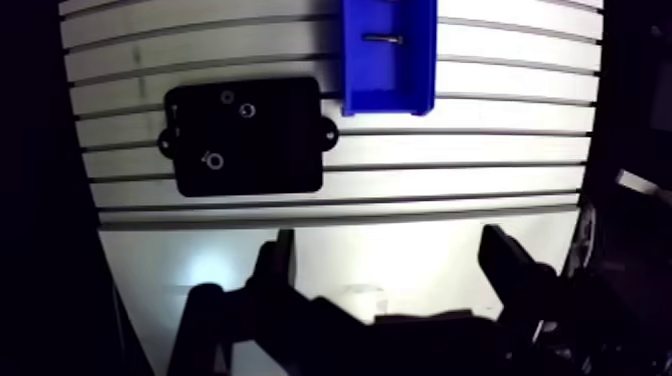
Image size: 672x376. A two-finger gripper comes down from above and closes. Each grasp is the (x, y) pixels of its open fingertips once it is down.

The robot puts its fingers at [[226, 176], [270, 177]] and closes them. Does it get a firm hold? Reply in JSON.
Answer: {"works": false, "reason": "slips"}

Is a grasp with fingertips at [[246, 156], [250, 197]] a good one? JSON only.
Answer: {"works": true}

